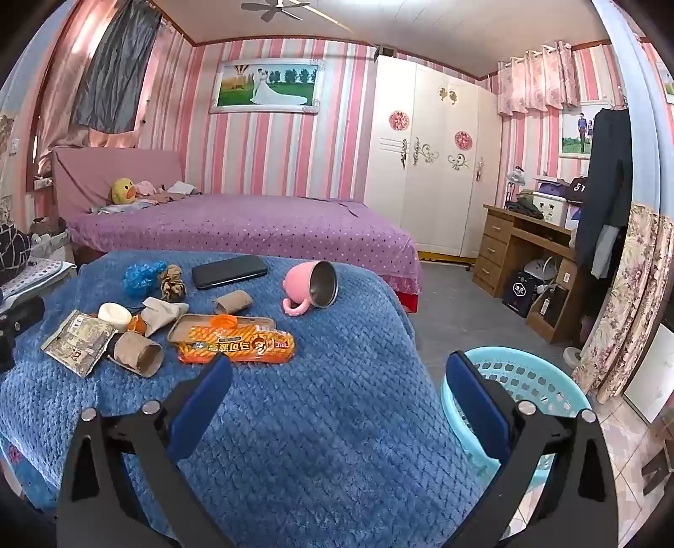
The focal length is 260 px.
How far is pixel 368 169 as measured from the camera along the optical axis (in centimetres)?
232.2

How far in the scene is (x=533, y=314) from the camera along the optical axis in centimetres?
145.0

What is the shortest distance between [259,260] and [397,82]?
2541 millimetres

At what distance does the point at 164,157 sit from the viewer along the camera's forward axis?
2226 mm

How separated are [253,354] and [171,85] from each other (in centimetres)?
342.2

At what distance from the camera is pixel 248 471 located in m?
0.16

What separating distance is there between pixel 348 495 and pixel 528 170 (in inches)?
116.71

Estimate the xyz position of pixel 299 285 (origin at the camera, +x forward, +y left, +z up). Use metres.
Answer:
(0.404, 0.060, -0.014)

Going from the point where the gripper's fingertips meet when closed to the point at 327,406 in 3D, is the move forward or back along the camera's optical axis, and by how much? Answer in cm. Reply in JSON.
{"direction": "forward", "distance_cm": 10.8}

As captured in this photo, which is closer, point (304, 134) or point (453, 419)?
point (453, 419)

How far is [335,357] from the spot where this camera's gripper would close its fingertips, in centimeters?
19.3

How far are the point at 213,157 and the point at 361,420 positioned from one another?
128.43 inches

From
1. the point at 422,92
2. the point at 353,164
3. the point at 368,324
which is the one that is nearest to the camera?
the point at 368,324

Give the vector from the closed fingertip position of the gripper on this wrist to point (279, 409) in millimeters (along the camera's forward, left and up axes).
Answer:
(99, 58, -94)

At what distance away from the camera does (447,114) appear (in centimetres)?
216.8

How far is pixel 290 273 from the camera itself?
0.43m

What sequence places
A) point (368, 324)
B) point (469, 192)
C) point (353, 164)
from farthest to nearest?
1. point (353, 164)
2. point (469, 192)
3. point (368, 324)

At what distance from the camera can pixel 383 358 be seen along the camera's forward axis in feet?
1.06

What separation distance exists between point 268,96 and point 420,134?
1795 millimetres

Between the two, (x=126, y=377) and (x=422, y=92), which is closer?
(x=126, y=377)

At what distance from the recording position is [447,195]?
97.46 inches

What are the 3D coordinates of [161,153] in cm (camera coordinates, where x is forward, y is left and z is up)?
(215.9, 196.5, 137.7)

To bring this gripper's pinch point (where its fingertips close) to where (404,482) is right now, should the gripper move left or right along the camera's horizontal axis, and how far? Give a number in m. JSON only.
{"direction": "right", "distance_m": 0.054}

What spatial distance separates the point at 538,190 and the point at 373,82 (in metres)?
2.21

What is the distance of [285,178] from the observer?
9.361 ft

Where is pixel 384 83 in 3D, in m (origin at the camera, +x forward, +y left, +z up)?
(2.021, -0.462, 1.917)

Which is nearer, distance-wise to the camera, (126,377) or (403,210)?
(126,377)
